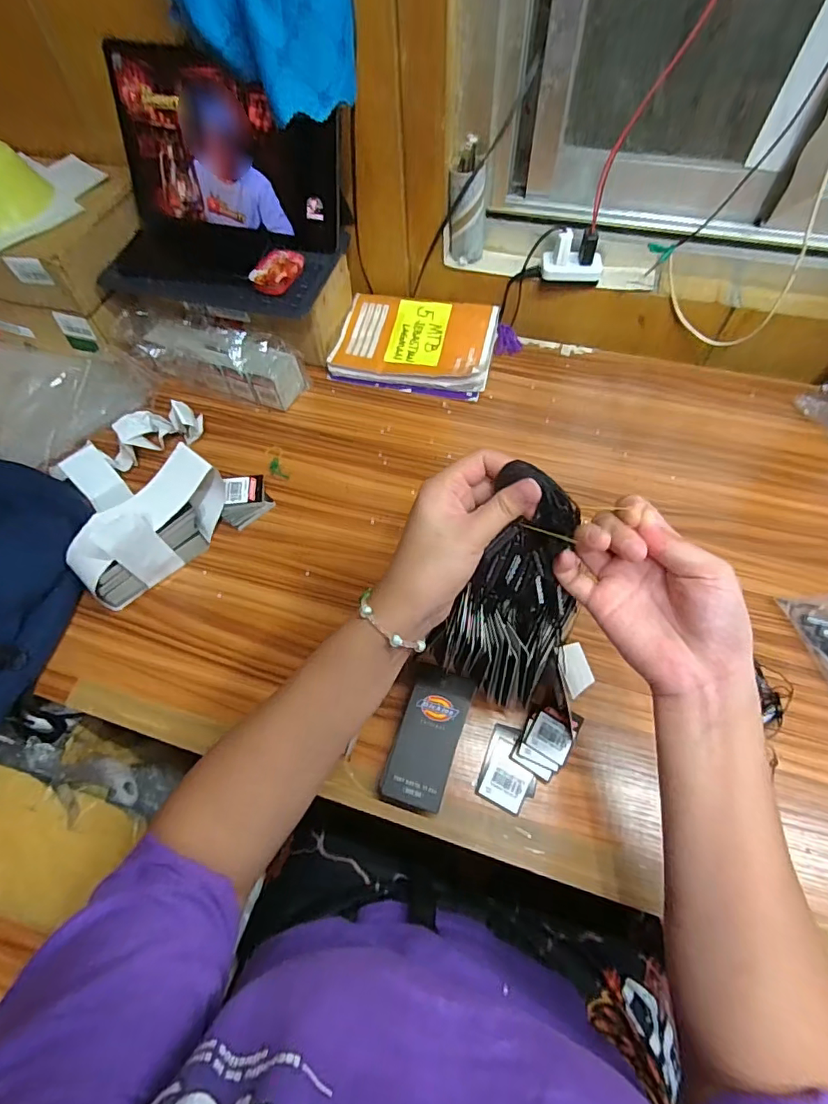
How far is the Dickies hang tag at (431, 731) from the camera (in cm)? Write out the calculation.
Opposite edges: (446, 672), (404, 809)
True size ≈ 12.3 cm
Size in pixels = √((446 - 404)² + (809 - 672)²) = 143 px
Focal length ≈ 500 px
Depth = focal length × true size / size in pixels = 500 × 12.3 / 143 = 43.0 cm
